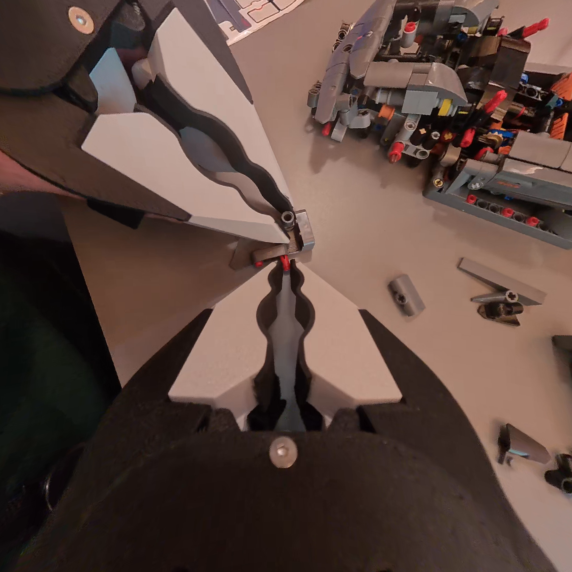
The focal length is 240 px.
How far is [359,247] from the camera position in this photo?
0.159 m

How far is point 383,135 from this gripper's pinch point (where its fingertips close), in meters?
0.109

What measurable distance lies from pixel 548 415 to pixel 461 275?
9.3 centimetres

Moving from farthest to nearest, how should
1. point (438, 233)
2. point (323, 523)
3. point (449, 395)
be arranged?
point (438, 233)
point (449, 395)
point (323, 523)

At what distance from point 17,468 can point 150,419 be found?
103 millimetres

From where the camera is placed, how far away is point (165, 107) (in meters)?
0.104

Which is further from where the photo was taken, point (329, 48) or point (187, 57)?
point (329, 48)

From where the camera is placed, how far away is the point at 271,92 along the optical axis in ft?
0.593

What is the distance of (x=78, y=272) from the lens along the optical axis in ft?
0.536

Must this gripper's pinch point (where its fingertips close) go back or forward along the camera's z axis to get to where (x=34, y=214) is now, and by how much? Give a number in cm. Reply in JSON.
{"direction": "forward", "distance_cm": 3.6}

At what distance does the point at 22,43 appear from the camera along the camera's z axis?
67mm

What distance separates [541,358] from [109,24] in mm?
259

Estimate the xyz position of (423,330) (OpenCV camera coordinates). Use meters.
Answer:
(0.086, 0.028, 0.149)

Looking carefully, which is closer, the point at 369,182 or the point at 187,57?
the point at 187,57

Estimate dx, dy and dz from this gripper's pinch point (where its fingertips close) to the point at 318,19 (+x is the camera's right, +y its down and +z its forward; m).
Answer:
(0.026, -0.200, 0.041)

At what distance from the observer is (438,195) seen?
15.9 cm

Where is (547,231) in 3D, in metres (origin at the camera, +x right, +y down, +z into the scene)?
(0.166, -0.035, 0.153)

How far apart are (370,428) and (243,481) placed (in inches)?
1.26

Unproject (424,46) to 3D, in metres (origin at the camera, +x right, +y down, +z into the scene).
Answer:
(0.085, -0.147, 0.147)

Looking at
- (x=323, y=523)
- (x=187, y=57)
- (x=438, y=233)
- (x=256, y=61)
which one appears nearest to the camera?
(x=323, y=523)

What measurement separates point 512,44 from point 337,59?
9.7 cm

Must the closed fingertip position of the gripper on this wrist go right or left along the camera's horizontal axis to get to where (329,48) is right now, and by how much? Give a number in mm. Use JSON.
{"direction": "right", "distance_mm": 34}

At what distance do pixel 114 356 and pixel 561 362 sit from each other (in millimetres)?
270

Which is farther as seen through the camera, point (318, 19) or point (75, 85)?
point (318, 19)

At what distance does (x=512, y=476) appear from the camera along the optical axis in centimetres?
13.4

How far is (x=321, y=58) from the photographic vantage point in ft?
0.612

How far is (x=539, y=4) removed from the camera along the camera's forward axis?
0.198m
